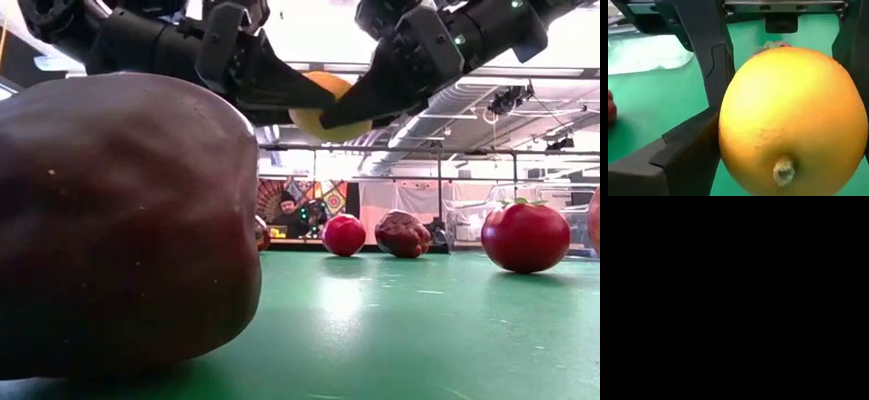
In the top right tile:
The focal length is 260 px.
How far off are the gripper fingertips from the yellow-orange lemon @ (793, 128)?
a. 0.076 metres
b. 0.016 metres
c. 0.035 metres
c
